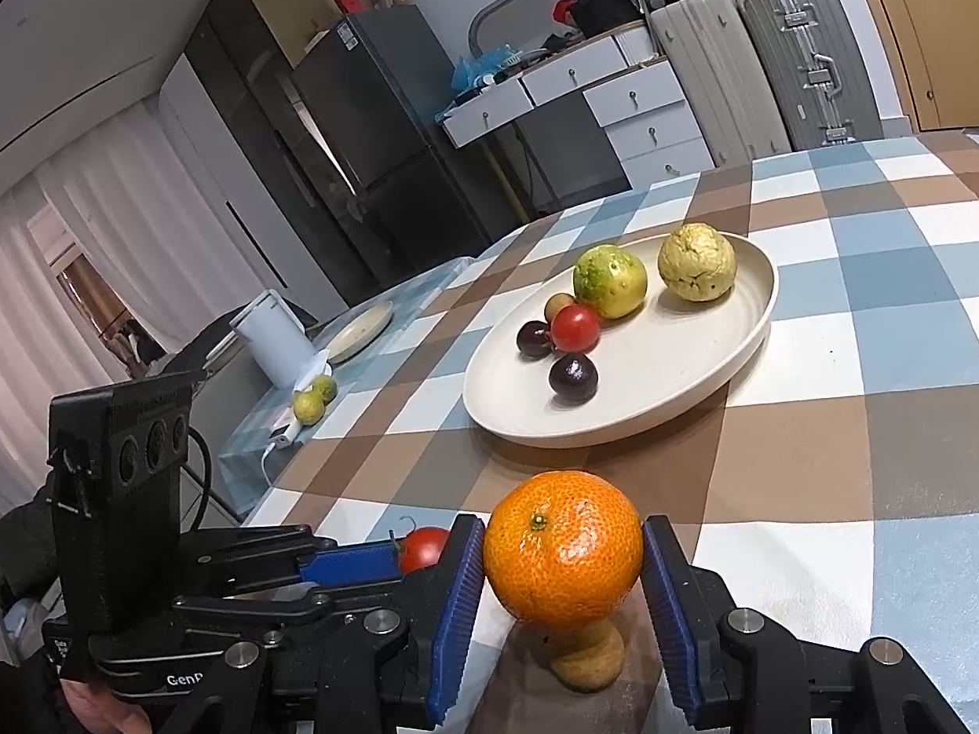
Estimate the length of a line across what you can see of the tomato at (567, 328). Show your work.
Real span ≈ 3.1 cm
Edges: (550, 328), (600, 328)
Span in the image = 600 - 550 = 50 px
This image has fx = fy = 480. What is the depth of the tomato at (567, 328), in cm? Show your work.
Depth = focal length × real span / span in the image = 480 × 3.1 / 50 = 29.8 cm
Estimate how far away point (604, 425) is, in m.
0.214
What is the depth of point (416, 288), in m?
1.103
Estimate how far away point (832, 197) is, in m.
0.328
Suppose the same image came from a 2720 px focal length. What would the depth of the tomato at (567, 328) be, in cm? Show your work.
Depth = focal length × real span / span in the image = 2720 × 3.1 / 50 = 168.6 cm
